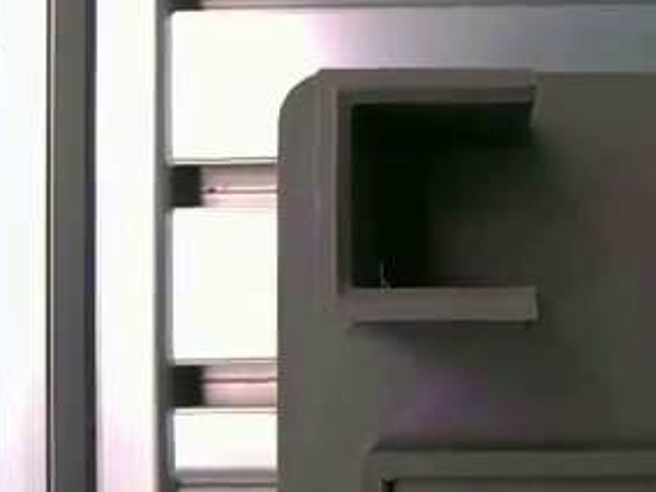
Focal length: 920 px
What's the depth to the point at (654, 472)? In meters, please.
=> 0.154 m
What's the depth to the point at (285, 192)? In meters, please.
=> 0.182 m
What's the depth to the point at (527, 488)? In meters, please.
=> 0.160 m
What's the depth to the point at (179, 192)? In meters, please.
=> 0.194 m
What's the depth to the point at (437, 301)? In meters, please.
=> 0.135 m
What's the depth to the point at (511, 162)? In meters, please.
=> 0.173 m
